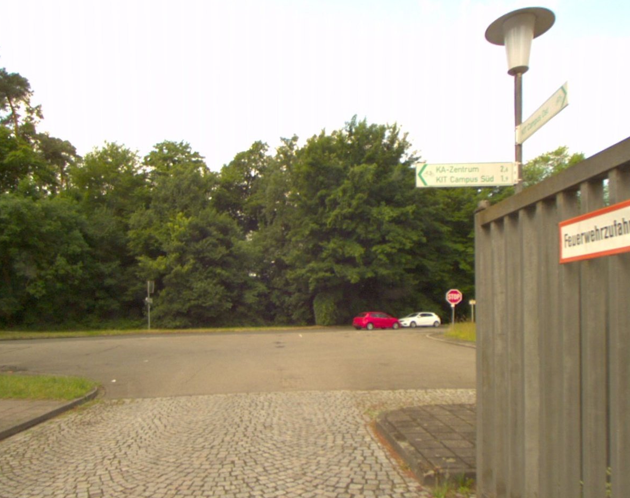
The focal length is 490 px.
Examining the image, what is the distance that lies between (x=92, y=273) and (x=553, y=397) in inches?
1809

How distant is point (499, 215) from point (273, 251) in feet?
72.2

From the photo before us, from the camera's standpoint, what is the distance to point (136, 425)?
719 centimetres

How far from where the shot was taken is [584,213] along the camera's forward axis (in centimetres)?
238

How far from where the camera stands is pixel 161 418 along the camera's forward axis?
7.60 metres

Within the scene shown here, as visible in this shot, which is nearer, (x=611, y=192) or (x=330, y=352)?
(x=611, y=192)

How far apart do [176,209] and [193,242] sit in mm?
4011

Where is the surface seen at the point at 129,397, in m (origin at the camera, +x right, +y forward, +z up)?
(-4.00, 9.71, -3.14)

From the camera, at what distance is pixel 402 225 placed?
44012mm

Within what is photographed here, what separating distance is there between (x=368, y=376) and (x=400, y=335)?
2077 centimetres

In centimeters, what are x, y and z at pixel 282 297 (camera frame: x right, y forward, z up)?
(-335, 4697, -479)

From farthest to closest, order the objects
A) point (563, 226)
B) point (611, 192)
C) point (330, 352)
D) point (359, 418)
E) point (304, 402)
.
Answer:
1. point (330, 352)
2. point (304, 402)
3. point (359, 418)
4. point (563, 226)
5. point (611, 192)

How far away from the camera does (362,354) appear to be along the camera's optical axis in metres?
17.9

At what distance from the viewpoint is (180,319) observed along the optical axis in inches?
1660

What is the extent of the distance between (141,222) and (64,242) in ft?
25.9

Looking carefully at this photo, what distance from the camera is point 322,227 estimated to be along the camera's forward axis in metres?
46.8

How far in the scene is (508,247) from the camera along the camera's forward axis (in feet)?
10.3

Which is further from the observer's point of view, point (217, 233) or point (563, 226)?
point (217, 233)

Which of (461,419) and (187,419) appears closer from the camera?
(461,419)

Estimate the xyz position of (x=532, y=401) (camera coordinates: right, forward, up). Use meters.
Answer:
(1.23, 2.81, -0.88)

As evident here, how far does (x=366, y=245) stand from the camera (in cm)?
4420

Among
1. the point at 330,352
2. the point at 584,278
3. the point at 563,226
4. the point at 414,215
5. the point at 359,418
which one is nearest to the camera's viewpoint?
the point at 584,278

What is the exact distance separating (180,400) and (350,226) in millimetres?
33659
